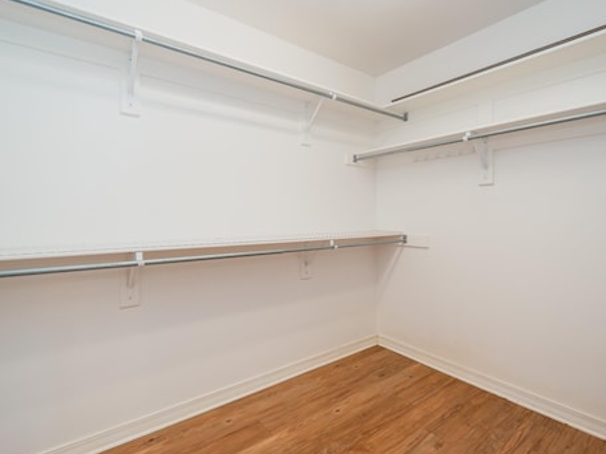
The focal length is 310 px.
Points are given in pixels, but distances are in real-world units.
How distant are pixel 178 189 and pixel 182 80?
0.61 m

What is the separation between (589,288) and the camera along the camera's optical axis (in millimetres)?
1686

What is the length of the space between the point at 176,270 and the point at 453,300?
6.15 feet

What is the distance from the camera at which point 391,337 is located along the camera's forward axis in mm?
2698

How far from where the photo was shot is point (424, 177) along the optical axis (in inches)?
95.0

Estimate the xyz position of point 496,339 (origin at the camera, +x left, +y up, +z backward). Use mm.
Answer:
(-1235, -710, -2054)

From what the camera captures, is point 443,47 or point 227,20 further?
point 443,47

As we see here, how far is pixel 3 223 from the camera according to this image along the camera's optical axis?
4.23 ft

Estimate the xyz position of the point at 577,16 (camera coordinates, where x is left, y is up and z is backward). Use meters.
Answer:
(-1.48, 1.14, -1.66)

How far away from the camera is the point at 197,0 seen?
1.74m

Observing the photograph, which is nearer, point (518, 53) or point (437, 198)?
point (518, 53)

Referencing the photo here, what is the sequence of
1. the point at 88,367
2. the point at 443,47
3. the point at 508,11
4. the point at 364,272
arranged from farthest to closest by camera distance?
1. the point at 364,272
2. the point at 443,47
3. the point at 508,11
4. the point at 88,367

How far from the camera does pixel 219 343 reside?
6.29 ft

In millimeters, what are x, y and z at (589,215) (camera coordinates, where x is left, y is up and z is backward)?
(-1506, 66, -1668)

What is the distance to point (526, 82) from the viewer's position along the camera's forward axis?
1.86m

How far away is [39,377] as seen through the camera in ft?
4.59

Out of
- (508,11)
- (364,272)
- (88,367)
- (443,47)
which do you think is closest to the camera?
(88,367)

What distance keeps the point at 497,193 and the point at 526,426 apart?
1.32 metres

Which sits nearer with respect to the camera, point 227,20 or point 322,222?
point 227,20

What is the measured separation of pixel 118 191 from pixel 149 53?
726 mm

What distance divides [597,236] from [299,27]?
2089 millimetres

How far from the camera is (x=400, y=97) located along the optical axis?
2498mm

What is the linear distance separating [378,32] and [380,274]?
1877mm
